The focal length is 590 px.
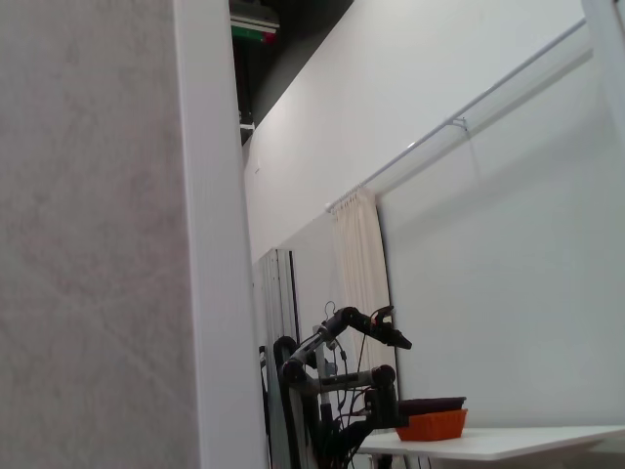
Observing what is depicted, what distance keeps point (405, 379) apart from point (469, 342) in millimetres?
592

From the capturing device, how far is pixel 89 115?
569 mm

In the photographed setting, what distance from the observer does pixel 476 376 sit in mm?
2919

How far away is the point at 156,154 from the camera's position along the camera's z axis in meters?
0.586

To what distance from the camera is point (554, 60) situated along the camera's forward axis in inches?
104.70

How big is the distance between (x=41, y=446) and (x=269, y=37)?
5.779 metres

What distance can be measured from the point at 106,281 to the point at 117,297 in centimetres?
1.7

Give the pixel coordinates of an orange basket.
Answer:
[432,423]

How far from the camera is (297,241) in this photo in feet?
16.147

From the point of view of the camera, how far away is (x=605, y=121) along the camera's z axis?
2401 mm

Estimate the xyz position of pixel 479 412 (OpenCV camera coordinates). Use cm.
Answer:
(77.6, 85.3, 286.9)

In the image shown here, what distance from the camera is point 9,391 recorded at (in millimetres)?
489

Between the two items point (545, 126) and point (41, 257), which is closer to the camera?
point (41, 257)

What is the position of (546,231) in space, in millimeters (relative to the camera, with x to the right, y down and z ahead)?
(999, -21, 2616)

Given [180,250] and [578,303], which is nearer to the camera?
[180,250]

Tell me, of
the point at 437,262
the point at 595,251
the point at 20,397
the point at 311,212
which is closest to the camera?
the point at 20,397

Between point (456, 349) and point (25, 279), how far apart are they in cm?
278.5

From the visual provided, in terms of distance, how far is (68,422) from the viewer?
0.500m
